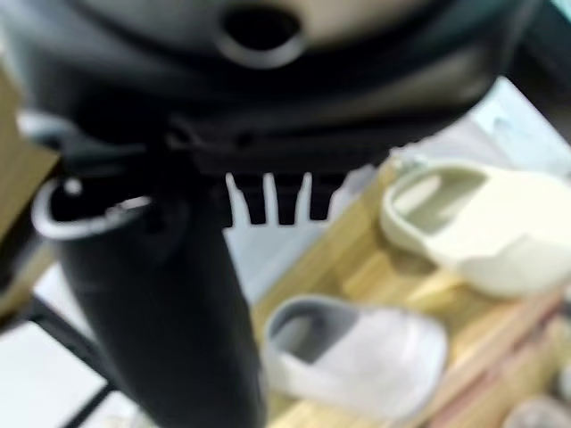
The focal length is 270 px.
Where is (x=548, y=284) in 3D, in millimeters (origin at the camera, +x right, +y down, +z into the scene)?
(159, 37, 159)

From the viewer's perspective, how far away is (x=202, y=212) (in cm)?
6.4

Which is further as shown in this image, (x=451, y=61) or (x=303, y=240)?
(x=303, y=240)

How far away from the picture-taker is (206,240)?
0.065 m

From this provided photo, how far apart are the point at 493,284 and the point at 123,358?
0.210 m

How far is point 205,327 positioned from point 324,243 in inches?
13.41

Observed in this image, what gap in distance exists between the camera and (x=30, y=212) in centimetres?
26.5

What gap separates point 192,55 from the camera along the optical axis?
0.145 ft

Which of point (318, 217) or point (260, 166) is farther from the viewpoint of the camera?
point (318, 217)

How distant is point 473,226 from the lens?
0.666ft

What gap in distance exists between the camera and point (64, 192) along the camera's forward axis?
6.1 centimetres

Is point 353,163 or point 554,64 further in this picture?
point 554,64

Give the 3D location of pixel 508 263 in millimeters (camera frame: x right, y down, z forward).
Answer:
(141, 25, 168)

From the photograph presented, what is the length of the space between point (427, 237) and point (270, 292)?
253mm

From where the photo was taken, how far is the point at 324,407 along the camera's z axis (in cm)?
22.1

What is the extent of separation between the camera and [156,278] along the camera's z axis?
5.6 cm

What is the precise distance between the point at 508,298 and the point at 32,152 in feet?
1.240
